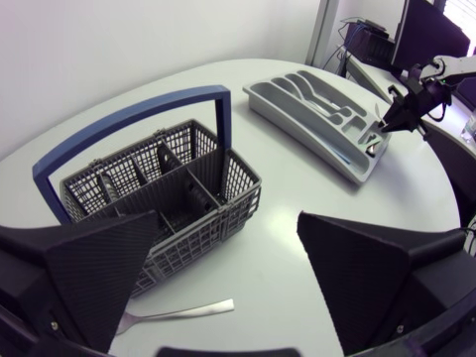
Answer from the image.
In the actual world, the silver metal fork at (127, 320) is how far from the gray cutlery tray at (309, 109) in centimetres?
55.1 centimeters

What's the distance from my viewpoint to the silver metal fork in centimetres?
21.8 centimeters

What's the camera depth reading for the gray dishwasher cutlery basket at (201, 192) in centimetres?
26.8 centimeters

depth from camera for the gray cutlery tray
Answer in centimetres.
50.7 centimeters

